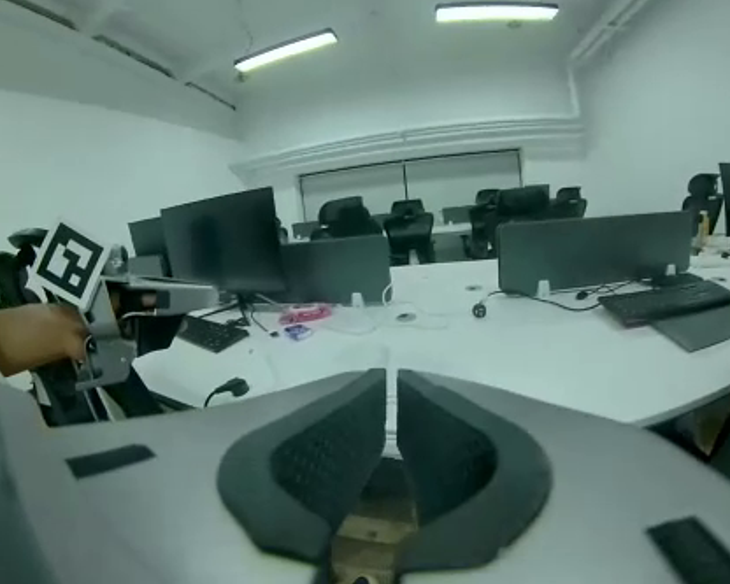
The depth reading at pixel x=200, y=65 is 2.46 meters.
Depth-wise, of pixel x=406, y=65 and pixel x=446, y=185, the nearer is pixel x=406, y=65.
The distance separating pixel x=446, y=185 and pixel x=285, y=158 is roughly 2.46 meters.
